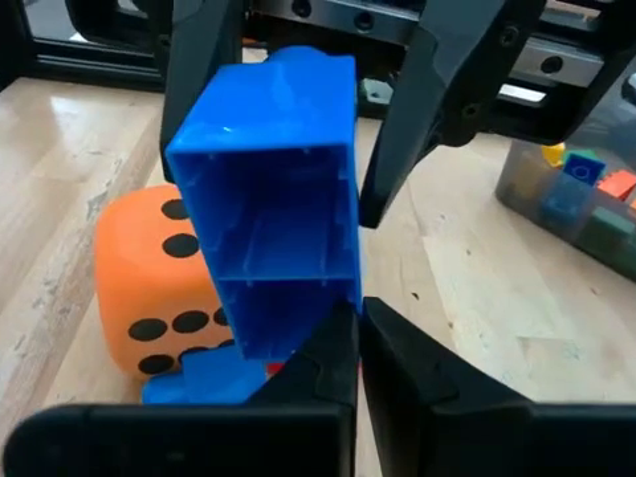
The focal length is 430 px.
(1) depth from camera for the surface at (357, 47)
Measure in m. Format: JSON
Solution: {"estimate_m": 0.145}
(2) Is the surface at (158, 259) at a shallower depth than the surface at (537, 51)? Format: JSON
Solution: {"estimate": false}
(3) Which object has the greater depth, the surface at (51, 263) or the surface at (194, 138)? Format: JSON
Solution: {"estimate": "surface at (51, 263)"}
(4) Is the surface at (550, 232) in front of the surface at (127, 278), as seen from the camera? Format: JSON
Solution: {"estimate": false}
